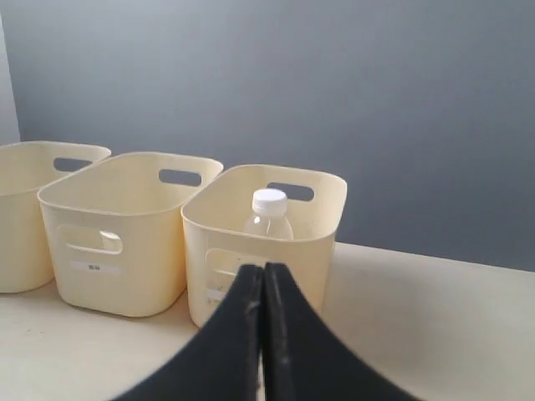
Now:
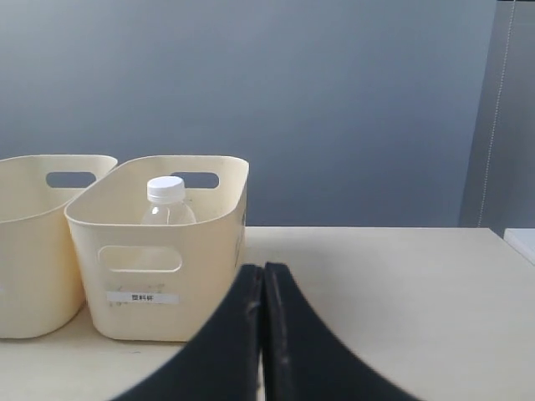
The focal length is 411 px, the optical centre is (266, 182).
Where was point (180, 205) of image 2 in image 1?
[280, 218]
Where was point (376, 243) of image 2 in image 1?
[472, 281]
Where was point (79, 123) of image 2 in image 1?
[189, 123]
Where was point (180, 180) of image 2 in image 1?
[284, 195]
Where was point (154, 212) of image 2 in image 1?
[256, 221]
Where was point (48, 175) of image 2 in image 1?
[160, 171]
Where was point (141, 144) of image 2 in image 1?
[241, 147]
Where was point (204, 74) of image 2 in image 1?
[308, 87]
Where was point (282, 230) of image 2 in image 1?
[371, 251]
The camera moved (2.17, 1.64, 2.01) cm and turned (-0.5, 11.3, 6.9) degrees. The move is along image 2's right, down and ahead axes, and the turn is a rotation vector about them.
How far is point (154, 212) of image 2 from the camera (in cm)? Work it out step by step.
In image 1: (256, 221)
Lens distortion: small
With the camera's turn undone = (256, 221) rotated by (0.5, -11.3, -6.9) degrees = (178, 224)
Disparity in x = 178 - 154 = 24 px
Pixels from centre = 178 - 266 = -88 px
Depth = (focal length * move right - pixels from centre * move ahead) / disparity = (411 * 2.17 - (-88) * 2.01) / 24 = (891.87 - (-176.88)) / 24 = 1068.75 / 24 = 44.5 cm
